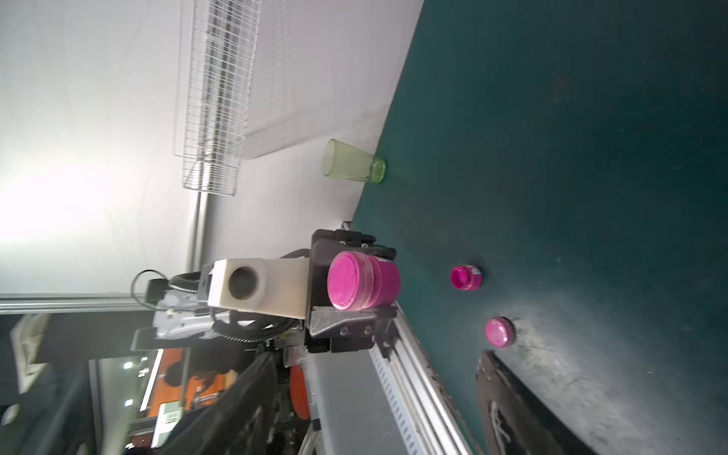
(1) teleop here, will the pink lid at (499, 327) fit between the pads at 2cm open? Answer yes or no.
Solution: No.
(2) Estimate the distance from the camera to the pink lid at (499, 327).
Solution: 32.6cm.
